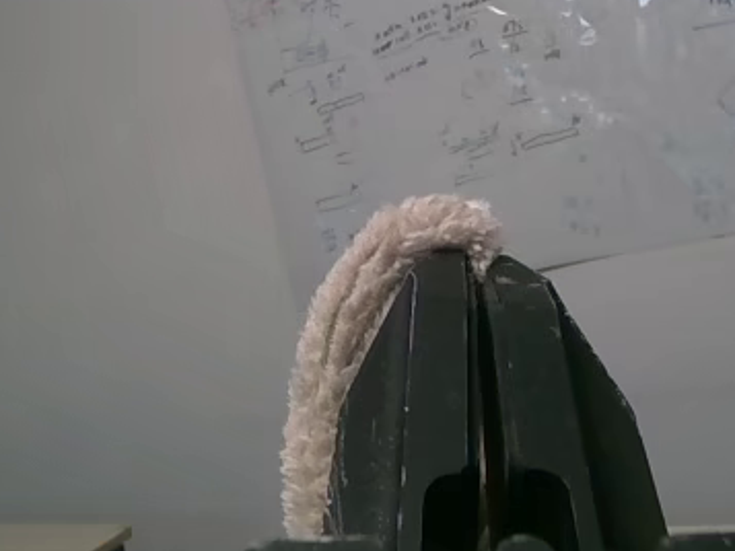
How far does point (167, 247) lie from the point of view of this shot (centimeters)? Somewhere near 160.5cm.
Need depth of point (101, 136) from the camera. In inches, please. Estimated at 64.0in.
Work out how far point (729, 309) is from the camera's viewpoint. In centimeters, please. Point (729, 309) sits about 116.0cm away.
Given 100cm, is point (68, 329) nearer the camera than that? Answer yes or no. no
